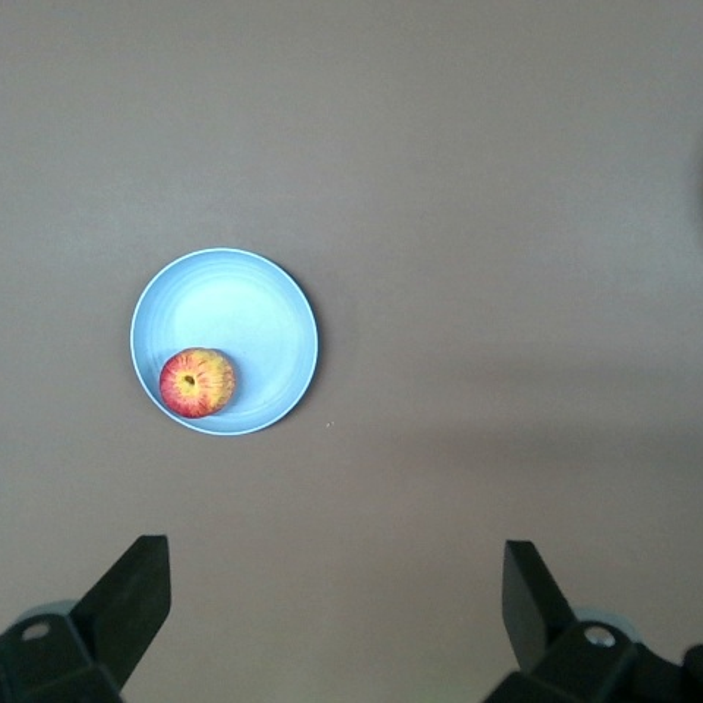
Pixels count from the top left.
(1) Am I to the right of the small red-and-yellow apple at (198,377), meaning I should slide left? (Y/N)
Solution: Y
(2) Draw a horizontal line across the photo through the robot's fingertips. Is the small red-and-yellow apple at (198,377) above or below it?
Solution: above
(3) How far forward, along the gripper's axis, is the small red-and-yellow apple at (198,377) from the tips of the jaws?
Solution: 40.8 cm
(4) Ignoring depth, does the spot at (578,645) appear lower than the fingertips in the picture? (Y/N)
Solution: Y
